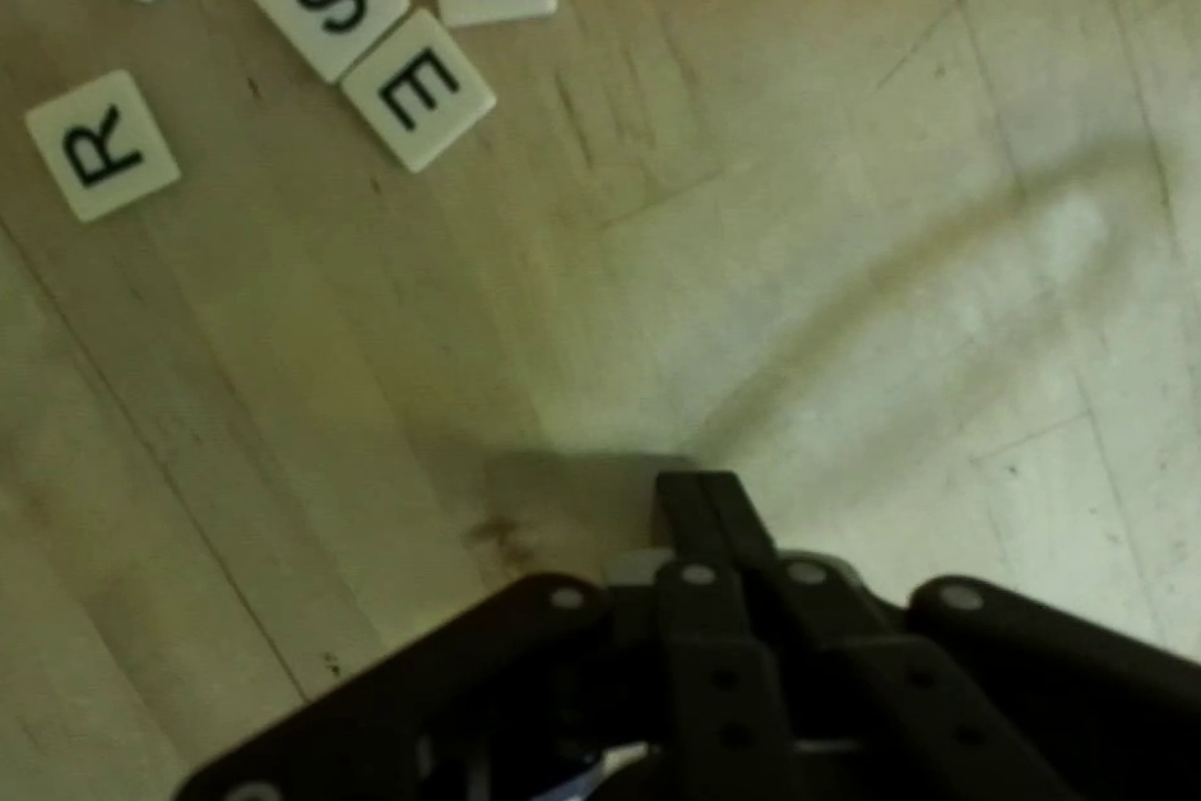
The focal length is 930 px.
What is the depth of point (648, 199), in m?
0.161
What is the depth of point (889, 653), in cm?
10.1
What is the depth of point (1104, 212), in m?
0.165
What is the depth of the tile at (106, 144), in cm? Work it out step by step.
True size ≈ 1.9 cm
Edge pixels: (51, 172), (155, 120)
Size in pixels = √((155 - 51)² + (172 - 120)²) = 116 px
Depth = focal length · true size / size in pixels = 930 · 1.9 / 116 = 15.2 cm
